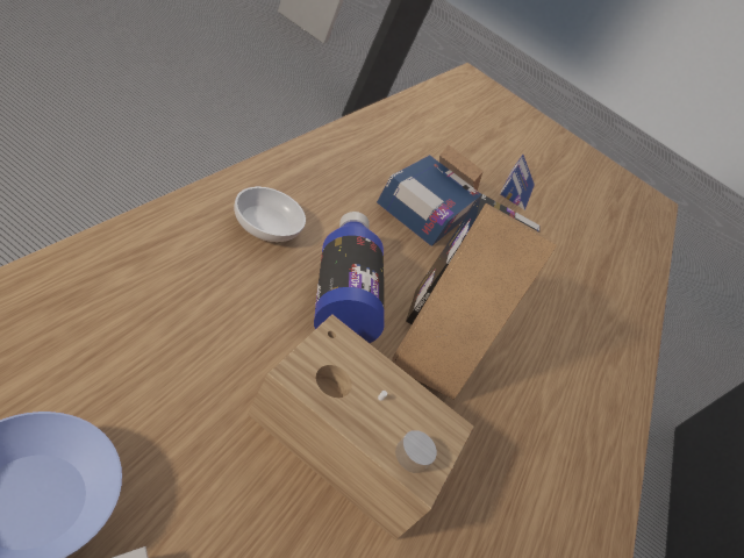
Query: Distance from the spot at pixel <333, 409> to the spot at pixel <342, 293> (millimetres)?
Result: 110
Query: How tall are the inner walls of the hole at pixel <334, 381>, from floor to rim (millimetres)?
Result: 17
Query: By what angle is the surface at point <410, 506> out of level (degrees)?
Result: 90
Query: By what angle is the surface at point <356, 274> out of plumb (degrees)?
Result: 78
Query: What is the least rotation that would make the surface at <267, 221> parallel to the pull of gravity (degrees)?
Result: 90
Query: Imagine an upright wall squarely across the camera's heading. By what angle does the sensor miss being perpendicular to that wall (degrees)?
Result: 51
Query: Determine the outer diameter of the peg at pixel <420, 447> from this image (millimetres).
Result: 24
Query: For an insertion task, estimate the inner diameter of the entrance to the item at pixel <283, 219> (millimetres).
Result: 67
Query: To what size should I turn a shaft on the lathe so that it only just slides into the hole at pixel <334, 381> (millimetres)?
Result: 27
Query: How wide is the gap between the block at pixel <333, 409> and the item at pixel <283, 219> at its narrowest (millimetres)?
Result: 122
